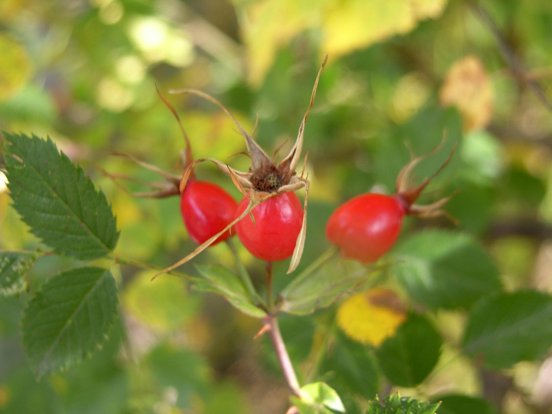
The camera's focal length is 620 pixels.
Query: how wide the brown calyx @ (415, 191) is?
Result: 1.6cm
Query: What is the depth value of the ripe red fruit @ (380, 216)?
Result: 11.3cm from the camera.
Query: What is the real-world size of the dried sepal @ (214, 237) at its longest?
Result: Best guess, 2.2cm.
